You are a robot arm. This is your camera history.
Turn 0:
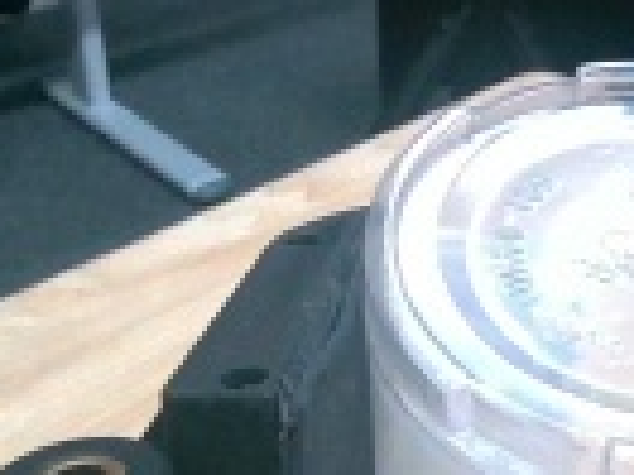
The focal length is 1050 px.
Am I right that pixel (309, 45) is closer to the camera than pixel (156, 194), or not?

no

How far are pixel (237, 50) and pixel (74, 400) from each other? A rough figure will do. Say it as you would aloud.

six feet

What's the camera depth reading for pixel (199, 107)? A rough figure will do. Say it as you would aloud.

seven feet

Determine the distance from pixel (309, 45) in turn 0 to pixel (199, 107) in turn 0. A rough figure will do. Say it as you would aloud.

one foot

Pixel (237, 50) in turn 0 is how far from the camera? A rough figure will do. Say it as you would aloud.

seven feet

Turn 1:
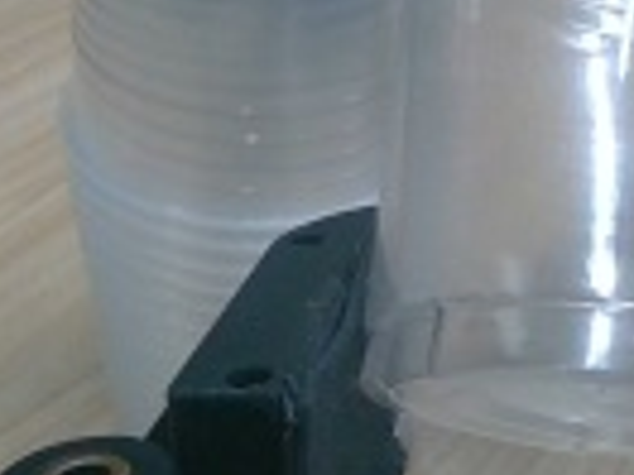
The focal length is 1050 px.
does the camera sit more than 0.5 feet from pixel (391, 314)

no

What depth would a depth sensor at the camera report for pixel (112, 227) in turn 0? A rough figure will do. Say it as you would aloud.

five feet

